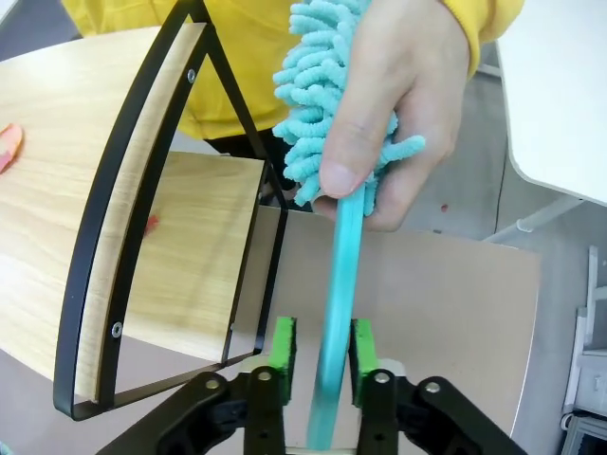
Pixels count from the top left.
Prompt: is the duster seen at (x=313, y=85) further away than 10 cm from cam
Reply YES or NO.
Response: YES

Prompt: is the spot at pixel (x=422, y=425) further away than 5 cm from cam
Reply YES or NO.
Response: YES

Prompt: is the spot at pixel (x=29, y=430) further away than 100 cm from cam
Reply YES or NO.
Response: NO

